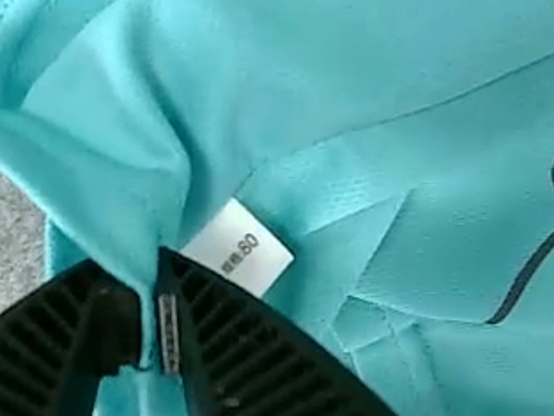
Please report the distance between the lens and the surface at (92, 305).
4.6 in.

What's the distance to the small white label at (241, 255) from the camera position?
6.3 in.

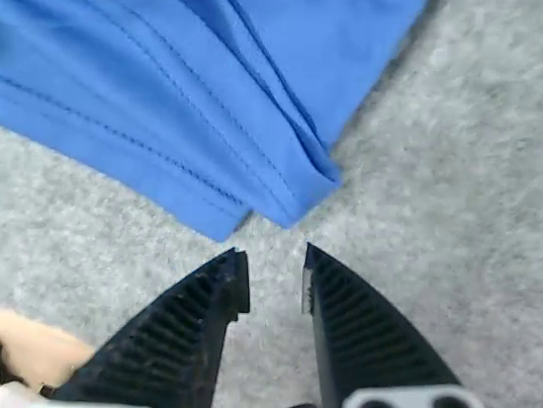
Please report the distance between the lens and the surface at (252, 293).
7.1 in.

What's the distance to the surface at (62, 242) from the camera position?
7.0 in.

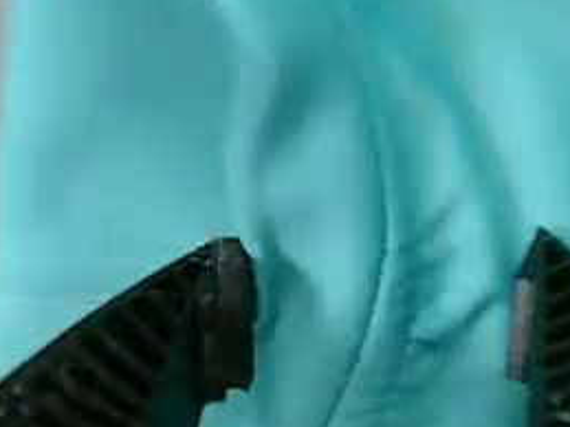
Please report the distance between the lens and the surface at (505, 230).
5.6 in.

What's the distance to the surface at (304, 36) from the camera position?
5.5 in.

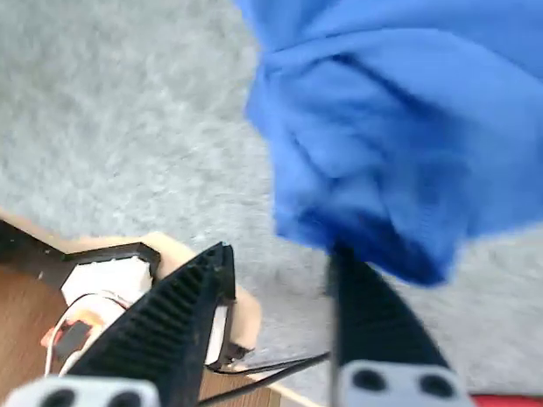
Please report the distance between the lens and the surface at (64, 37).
5.5 in.

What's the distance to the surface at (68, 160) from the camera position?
7.2 in.

